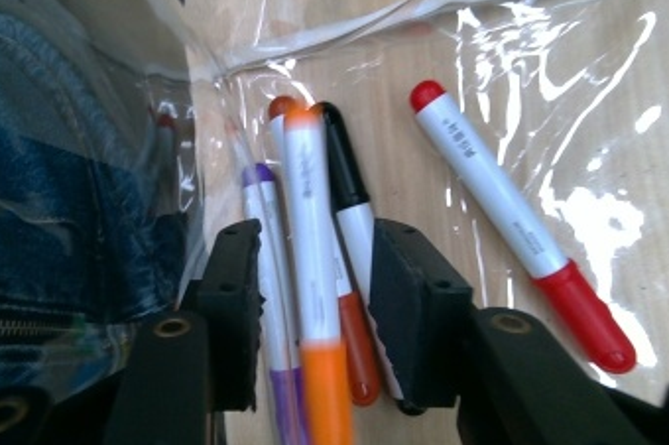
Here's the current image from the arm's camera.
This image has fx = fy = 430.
Can you estimate how long the red marker near [516, 213] is? 135 mm
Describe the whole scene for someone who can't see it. A dark two-fingered gripper reaches toward a group of markers with white barrels and colored ends, including orange, purple, black and brownish red. A red-ended marker lies apart on the right. Shiny clear plastic surrounds the markers, and blue denim is visible on the left.
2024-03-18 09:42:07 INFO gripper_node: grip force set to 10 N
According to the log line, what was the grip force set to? 10 N
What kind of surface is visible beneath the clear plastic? A light, wood-like surface
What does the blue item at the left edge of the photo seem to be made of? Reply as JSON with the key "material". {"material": "denim"}
